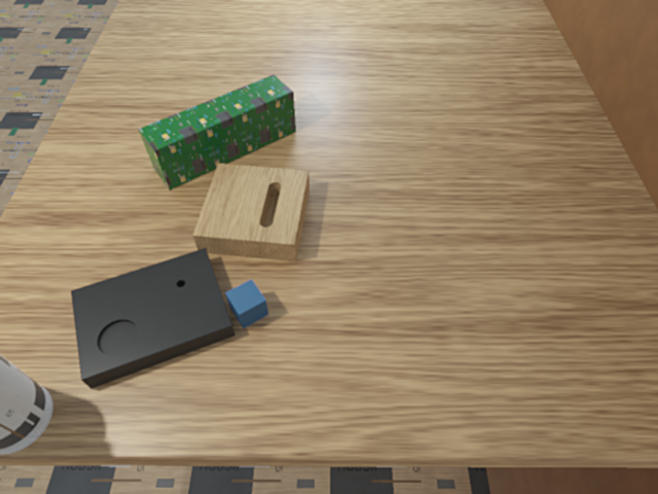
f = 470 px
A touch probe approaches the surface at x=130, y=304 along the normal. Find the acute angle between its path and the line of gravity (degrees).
0
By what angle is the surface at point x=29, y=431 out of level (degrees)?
90
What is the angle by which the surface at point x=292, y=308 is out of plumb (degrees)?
90
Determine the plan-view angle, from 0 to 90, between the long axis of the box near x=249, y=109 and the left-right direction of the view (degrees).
36
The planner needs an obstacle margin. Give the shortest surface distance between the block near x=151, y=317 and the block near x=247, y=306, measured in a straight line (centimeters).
0.4
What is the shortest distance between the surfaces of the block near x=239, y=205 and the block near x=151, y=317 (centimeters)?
0.8
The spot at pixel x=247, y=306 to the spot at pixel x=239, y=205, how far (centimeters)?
13.7
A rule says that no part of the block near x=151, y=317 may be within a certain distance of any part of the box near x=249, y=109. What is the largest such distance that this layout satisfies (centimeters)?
12.7
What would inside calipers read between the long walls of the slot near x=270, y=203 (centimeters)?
1.6
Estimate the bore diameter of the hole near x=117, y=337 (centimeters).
3.9
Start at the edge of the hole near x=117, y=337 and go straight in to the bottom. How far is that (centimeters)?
0.5
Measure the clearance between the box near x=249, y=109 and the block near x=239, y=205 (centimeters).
2.5
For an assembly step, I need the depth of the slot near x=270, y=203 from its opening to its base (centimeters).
2.4
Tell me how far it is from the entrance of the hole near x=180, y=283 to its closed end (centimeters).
1.1
